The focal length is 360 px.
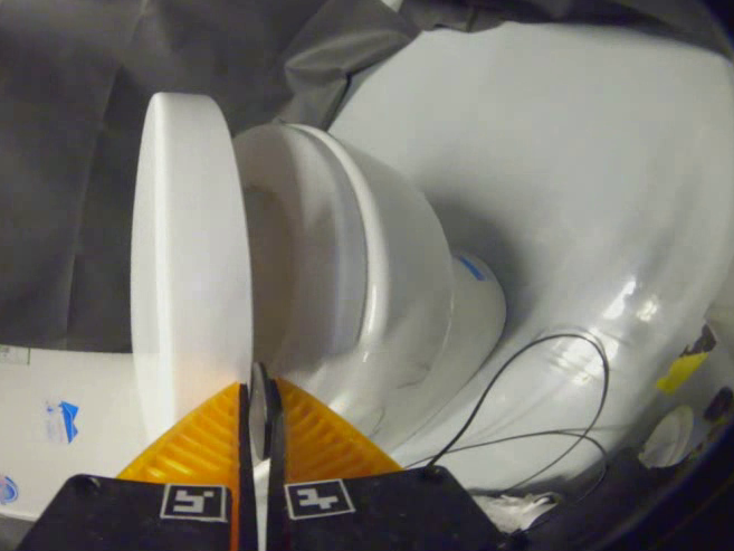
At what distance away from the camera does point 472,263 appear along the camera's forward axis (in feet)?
1.79

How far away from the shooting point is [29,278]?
26.23 inches

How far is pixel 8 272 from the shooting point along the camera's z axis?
0.61m

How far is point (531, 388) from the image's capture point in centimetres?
44.3

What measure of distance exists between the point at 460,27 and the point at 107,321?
4.554 feet

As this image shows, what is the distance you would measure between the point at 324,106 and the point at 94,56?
2.251ft

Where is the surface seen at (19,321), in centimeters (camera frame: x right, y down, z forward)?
(-97.7, 19.6, 67.3)

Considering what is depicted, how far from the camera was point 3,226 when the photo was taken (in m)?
0.56

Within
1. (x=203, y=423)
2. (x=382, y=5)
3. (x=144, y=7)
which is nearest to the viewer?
(x=203, y=423)

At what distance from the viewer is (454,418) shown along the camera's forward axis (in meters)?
0.52

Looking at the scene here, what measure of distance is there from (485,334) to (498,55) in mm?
603

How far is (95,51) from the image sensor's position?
538mm

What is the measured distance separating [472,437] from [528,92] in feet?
2.12

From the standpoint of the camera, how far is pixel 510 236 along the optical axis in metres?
0.55

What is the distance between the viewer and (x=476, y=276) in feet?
1.65

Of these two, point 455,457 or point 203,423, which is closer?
point 203,423

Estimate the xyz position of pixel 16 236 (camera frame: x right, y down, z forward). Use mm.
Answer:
(-889, -95, 594)

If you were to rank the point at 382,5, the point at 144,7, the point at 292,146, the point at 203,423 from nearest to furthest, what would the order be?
the point at 203,423, the point at 292,146, the point at 144,7, the point at 382,5

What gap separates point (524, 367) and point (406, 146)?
576 mm

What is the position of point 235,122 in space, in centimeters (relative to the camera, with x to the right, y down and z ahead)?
(-35.9, -51.0, 90.2)

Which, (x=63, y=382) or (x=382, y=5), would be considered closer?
(x=63, y=382)

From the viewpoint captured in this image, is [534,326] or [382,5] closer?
[534,326]

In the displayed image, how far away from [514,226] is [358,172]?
40.0 cm
